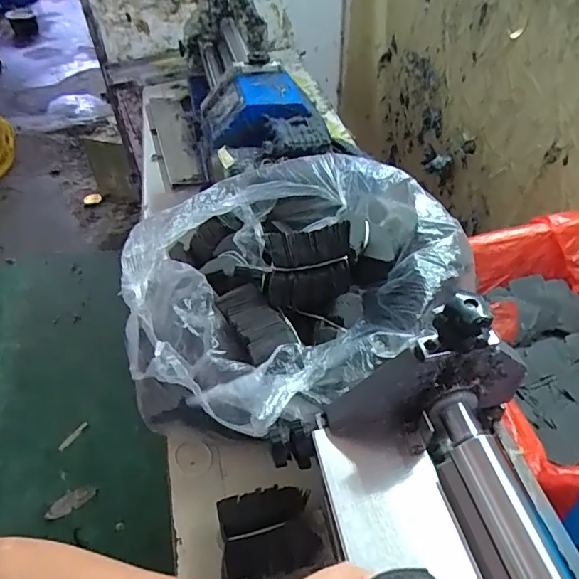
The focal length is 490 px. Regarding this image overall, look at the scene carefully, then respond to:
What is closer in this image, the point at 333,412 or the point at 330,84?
the point at 333,412

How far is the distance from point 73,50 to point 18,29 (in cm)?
43.4

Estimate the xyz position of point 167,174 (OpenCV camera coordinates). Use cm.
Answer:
(-26.6, -25.0, 106.6)

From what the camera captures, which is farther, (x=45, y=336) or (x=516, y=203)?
(x=45, y=336)

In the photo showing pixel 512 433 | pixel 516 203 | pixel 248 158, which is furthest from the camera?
pixel 516 203

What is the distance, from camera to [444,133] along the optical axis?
3.685ft

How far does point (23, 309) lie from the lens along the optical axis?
1.660 m

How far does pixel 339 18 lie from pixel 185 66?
0.589 metres

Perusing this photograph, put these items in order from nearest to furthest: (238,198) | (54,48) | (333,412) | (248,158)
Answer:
(333,412) → (238,198) → (248,158) → (54,48)

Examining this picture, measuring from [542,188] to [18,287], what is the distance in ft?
5.435

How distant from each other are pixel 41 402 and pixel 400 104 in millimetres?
1361

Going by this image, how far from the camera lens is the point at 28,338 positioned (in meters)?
1.613

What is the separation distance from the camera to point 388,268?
62.7 centimetres

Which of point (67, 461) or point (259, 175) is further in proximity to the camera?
point (67, 461)

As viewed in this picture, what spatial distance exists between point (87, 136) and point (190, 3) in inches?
31.64

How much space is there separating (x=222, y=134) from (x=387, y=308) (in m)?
0.451

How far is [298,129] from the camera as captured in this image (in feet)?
2.521

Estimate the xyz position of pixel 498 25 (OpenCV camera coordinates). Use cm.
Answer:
(37.0, -46.7, 86.7)

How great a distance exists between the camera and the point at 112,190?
1882 millimetres

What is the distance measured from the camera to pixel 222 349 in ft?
1.813

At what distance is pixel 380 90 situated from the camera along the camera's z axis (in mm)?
1376

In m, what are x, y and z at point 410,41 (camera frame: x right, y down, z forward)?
(0.285, -0.585, 1.155)

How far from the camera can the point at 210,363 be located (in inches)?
21.12
